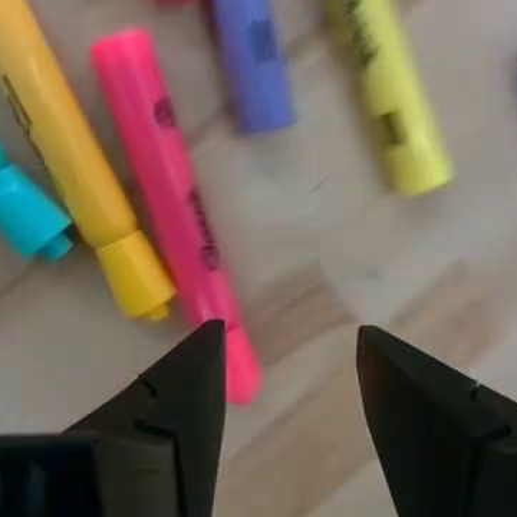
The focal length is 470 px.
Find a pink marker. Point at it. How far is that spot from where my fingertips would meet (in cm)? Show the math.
Where the fingertips would meet: pixel (298, 344), depth ≈ 11.0 cm
Pink marker: pixel (168, 187), depth ≈ 13.7 cm
Forward = object depth - fingertip depth = 13.7 - 11.0 = 2.7 cm
Right of the fingertips ≈ -3.6 cm
Down from the fingertips ≈ -4.1 cm
Straight-line distance = sqrt(forward^2 + right^2 + down^2) = sqrt(2.7^2 + (-3.6)^2 + (-4.1)^2) = 6.1 cm
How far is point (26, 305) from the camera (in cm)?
14.8
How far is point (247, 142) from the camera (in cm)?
15.6
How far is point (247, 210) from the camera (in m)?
0.160
